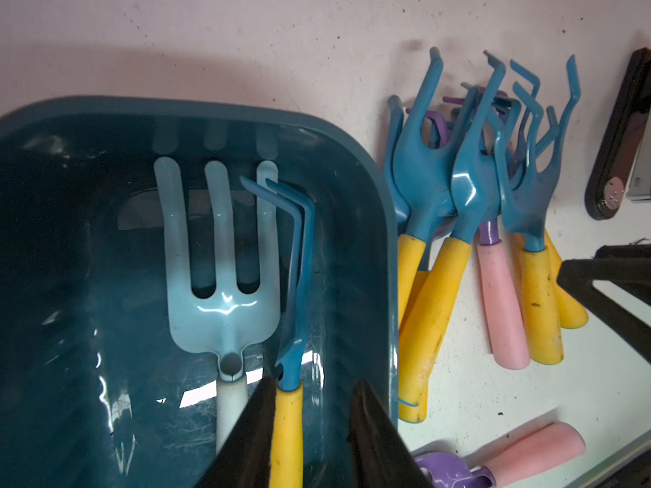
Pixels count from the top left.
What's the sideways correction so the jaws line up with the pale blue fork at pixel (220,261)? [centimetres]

Left: 5.1 centimetres.

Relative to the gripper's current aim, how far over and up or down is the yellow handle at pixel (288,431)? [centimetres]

Left: 1.3 centimetres; down: 7.7 centimetres.

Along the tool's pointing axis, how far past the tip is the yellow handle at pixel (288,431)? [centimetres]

3.3 centimetres.

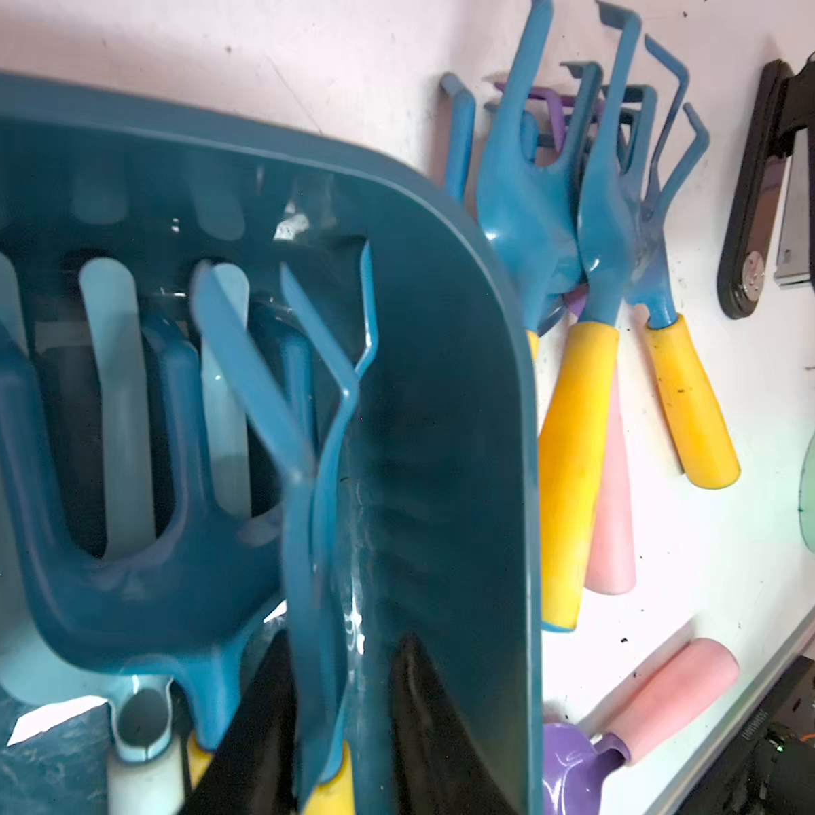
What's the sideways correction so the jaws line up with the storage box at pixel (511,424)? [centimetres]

Right: 4.0 centimetres.

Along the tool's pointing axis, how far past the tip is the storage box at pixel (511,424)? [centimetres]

3.2 centimetres.

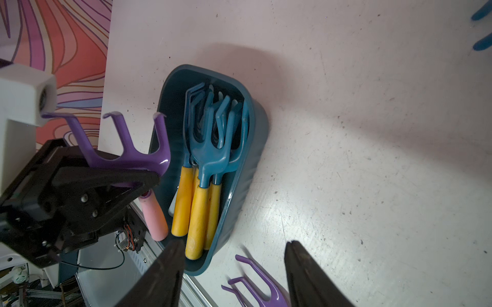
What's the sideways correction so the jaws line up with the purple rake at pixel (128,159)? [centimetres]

Left: 11.6 centimetres.

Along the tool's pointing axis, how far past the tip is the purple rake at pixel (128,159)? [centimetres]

9.4 centimetres.

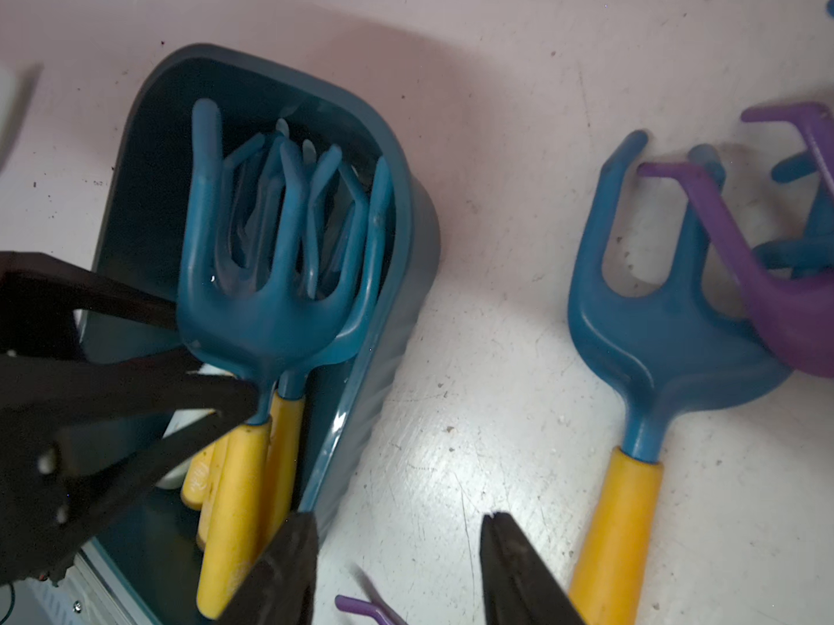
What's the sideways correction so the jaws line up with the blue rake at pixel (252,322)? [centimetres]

Left: 6.9 centimetres.

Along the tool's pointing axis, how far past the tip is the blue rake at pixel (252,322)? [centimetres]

8.7 centimetres.

